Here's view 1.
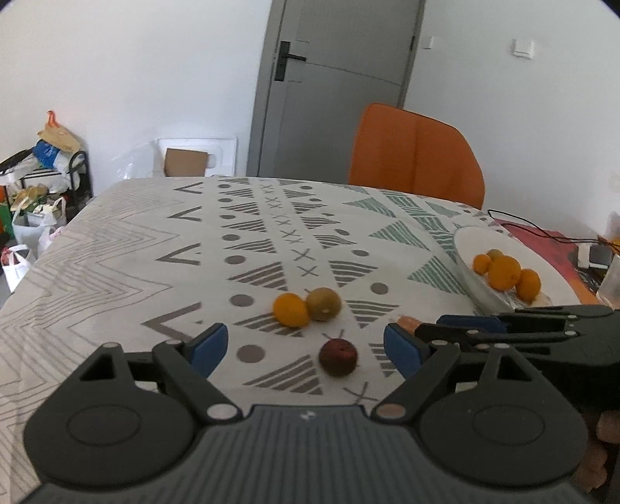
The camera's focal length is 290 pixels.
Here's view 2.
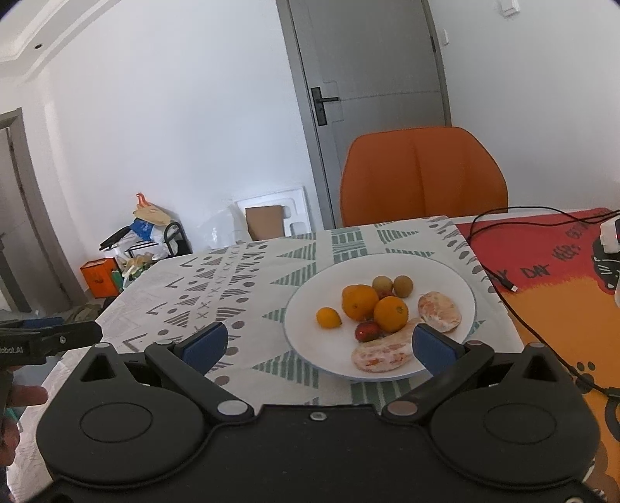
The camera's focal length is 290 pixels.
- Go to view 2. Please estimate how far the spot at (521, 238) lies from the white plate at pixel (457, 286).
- 24.5 cm
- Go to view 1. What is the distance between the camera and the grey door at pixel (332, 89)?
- 140.8 cm
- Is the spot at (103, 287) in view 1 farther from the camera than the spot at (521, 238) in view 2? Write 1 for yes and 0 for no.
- 0
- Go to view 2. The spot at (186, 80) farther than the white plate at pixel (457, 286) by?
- 113.8 cm
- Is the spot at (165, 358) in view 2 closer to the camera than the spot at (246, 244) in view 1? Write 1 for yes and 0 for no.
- 1
